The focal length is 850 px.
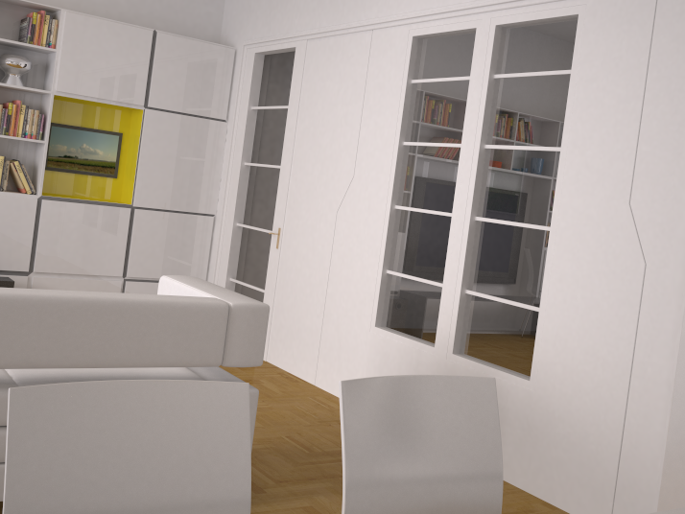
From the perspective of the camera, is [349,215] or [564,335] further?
[349,215]

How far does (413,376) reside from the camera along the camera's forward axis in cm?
209

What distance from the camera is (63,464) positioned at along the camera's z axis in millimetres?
1585

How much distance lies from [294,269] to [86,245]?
1821 millimetres

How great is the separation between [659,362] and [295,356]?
306cm

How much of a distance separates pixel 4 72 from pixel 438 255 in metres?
3.91

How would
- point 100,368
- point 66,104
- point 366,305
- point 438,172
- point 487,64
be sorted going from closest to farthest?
point 100,368, point 487,64, point 438,172, point 366,305, point 66,104

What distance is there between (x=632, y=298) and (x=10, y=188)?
5035mm

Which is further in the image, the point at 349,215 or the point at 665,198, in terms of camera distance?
the point at 349,215

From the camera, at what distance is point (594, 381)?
3917 millimetres

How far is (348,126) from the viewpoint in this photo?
5794 millimetres

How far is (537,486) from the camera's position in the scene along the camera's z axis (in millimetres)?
4173

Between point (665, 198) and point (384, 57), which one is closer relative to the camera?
point (665, 198)

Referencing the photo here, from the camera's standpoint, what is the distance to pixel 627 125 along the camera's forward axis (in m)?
3.83

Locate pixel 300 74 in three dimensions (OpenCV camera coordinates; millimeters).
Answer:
(-315, -1383, 6383)

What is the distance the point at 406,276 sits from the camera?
5.21 m

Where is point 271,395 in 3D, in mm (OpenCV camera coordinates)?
(-454, 882, 5509)

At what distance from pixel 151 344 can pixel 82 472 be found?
1.67 m

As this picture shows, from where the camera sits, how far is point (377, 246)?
5.42 meters

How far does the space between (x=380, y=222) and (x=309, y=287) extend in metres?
0.93

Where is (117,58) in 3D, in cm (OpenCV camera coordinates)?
(-181, -160, 683)

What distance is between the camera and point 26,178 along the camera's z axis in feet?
21.8

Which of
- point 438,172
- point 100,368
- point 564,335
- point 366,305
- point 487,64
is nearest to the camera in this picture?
point 100,368
